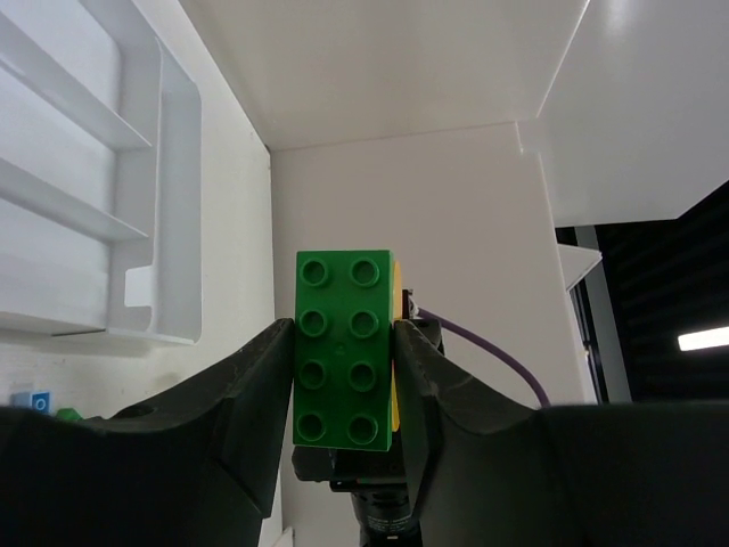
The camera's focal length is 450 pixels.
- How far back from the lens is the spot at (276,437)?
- 11.2 cm
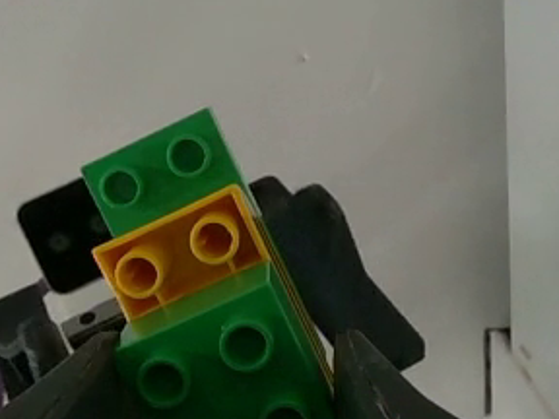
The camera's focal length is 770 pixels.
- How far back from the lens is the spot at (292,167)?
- 71.7 cm
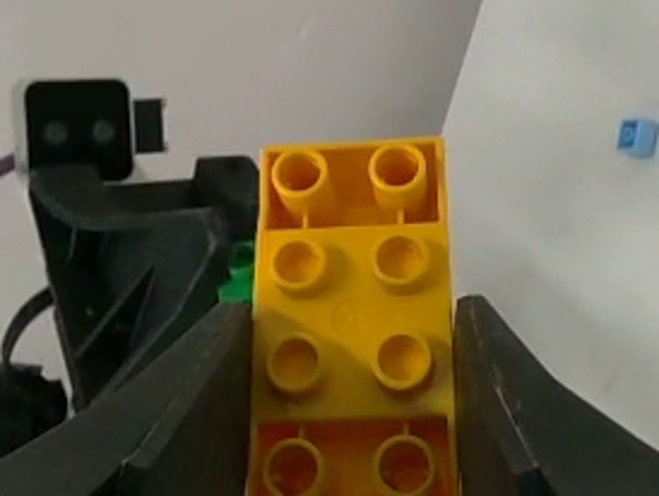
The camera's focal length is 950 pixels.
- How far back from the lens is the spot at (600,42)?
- 48.6 cm
